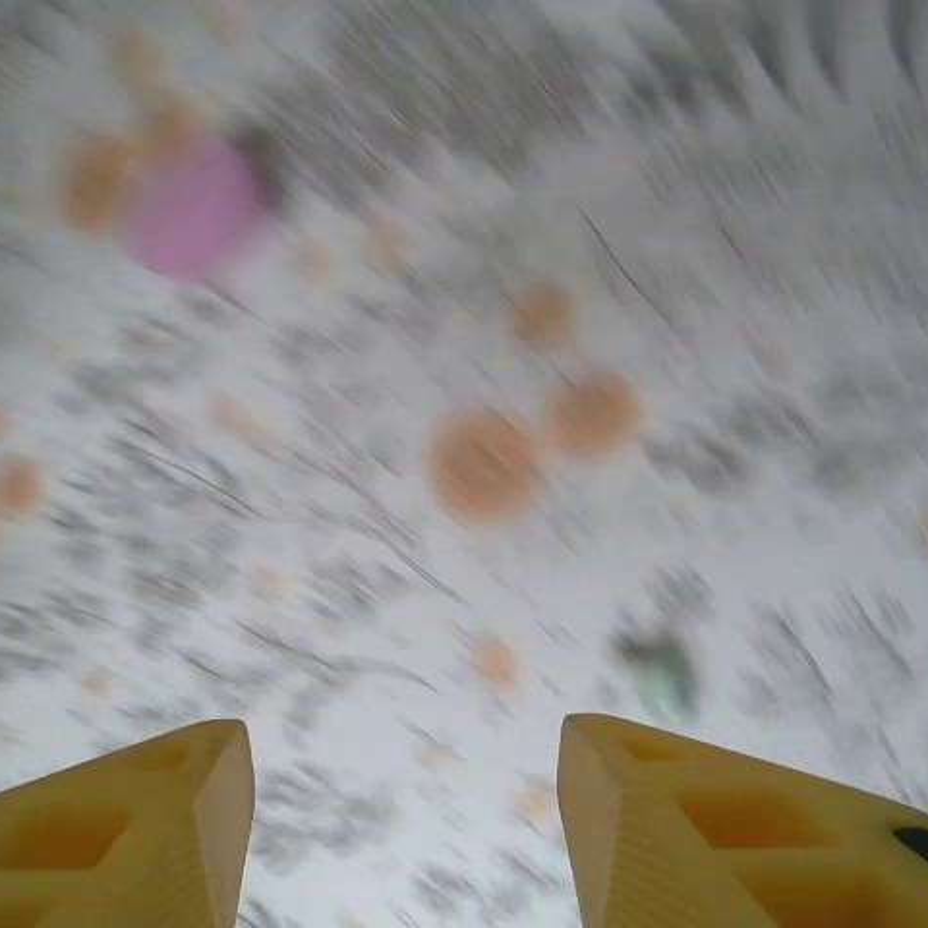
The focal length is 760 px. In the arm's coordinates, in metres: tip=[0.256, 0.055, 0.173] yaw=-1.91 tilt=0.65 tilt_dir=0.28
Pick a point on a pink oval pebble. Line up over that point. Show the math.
Pink oval pebble: pixel (203, 207)
Going straight down, the gripper lands at: (603, 607)
Error right in the picture ≈ -0.137 m
Error up in the picture ≈ 0.147 m
Picture right, in the arm's axes = (cos(yaw), sin(yaw)) = (cos(-1.91), sin(-1.91)) = (-0.333, -0.943)
Picture up, in the arm's axes = (-sin(yaw), cos(yaw)) = (0.943, -0.333)
Move = error right × picture right + error up × picture up = -0.137 × (-0.333, -0.943) + 0.147 × (0.943, -0.333) = (0.184, 0.080) m
Goal = tip + move = (0.256, 0.055) + (0.184, 0.080) = (0.440, 0.135) m
Length of the move = √(0.184² + 0.080²) = 0.201 m
Lined up before the move (within 0.02 m)? 0.201 ≥ 0.02, so no
